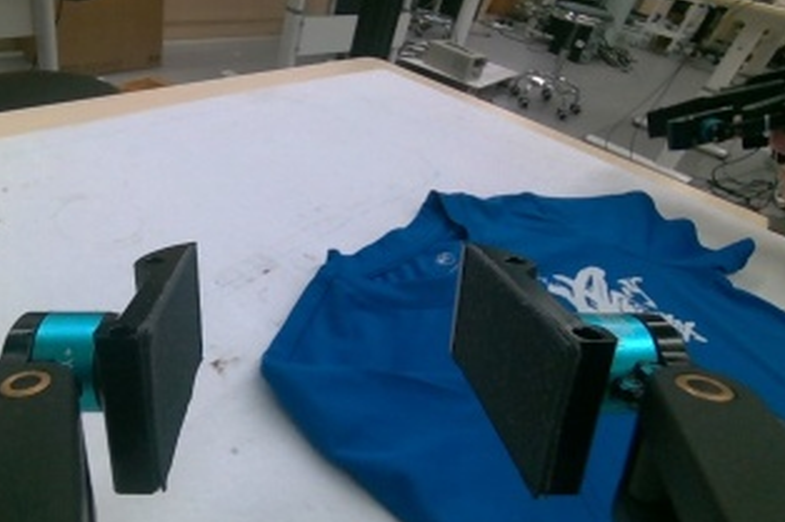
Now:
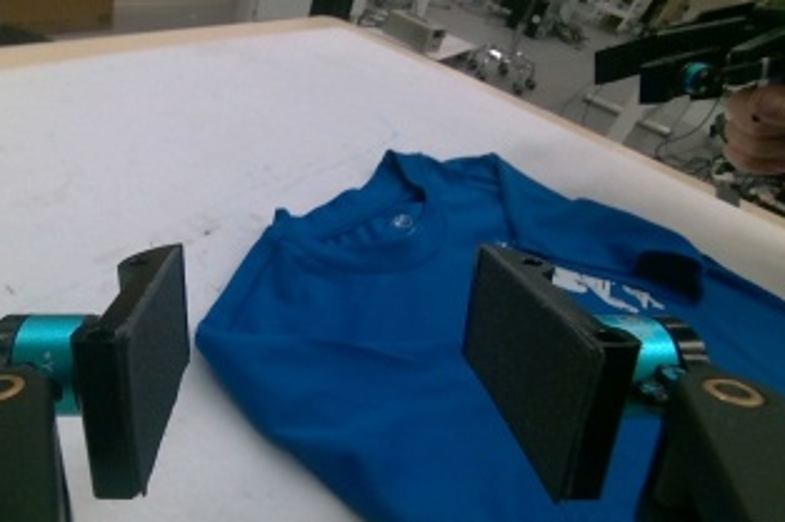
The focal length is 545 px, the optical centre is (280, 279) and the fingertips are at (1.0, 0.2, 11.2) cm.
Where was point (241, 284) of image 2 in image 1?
[299, 319]
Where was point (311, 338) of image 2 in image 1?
[365, 369]
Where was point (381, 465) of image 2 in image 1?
[428, 484]
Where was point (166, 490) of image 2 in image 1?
[239, 501]
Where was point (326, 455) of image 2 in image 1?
[379, 476]
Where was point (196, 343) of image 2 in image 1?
[261, 372]
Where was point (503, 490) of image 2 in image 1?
[541, 509]
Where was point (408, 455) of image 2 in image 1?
[454, 477]
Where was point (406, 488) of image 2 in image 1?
[451, 505]
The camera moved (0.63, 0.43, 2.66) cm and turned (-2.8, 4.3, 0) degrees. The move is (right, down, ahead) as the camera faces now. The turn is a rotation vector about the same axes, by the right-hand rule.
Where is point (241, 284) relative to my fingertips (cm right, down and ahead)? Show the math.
Same point in image 1: (299, 319)
Lens distortion: small
Without the rotation = (299, 319) rotated by (2.8, -4.3, 0) degrees = (258, 292)
Disparity in x = 258 - 241 = 17 px
Pixels from centre = 258 - 280 = -22 px
Depth = (focal length * move right - pixels from centre * move ahead) / disparity = (545 * 0.63 - (-22) * 2.66) / 17 = (343.35 - (-58.52)) / 17 = 401.87 / 17 = 23.6 cm
Right of the camera = (x - centre x) * depth / focal length = (241 - 280) * 23.6 / 545 = -1.7 cm
Down from the camera = (y - centre y) * depth / focal length = (284 - 279) * 23.6 / 545 = 0.2 cm
From the fingertips = (right, down, depth) - fingertips = (-1.7, 0.2, 23.6) - (1.0, 0.2, 11.2) = (-2.7, 0.0, 12.4) cm
Is that point where the fingertips would close? no
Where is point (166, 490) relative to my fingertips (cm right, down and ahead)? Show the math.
Same point in image 1: (239, 501)
Lens distortion: small
Without the rotation = (239, 501) rotated by (2.8, -4.3, 0) degrees = (199, 472)
Disparity in x = 199 - 166 = 33 px
Pixels from centre = 199 - 280 = -81 px
Depth = (focal length * move right - pixels from centre * move ahead) / disparity = (545 * 0.63 - (-81) * 2.66) / 33 = (343.35 - (-215.46)) / 33 = 558.81 / 33 = 16.9 cm
Right of the camera = (x - centre x) * depth / focal length = (166 - 280) * 16.9 / 545 = -3.5 cm
Down from the camera = (y - centre y) * depth / focal length = (490 - 279) * 16.9 / 545 = 6.5 cm
From the fingertips = (right, down, depth) - fingertips = (-3.5, 6.5, 16.9) - (1.0, 0.2, 11.2) = (-4.5, 6.3, 5.7) cm
Is that point where the fingertips would close? no
